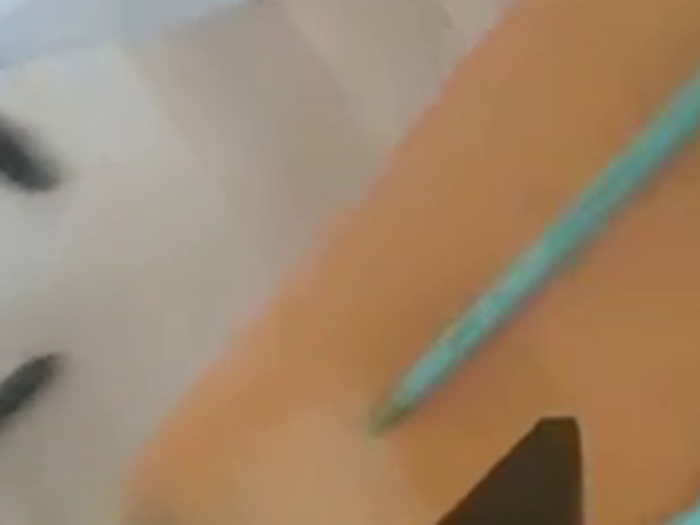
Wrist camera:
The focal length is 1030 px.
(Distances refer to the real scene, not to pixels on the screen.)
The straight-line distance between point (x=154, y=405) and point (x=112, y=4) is 117 millimetres.
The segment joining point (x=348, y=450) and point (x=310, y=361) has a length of 25 millimetres.
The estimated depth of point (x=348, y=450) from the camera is 271 millimetres.
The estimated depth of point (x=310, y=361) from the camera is 271 millimetres.
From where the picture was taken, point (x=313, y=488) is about 285 millimetres away.
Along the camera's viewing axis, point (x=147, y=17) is 276 millimetres out.
